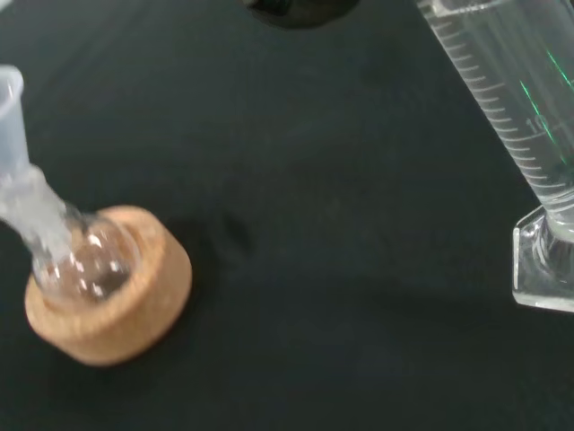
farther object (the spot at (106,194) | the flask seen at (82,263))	spot at (106,194)
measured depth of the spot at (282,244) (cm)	28.8
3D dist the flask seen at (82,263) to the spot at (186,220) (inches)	2.9
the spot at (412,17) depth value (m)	0.371
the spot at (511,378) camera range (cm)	21.0
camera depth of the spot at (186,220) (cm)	32.3
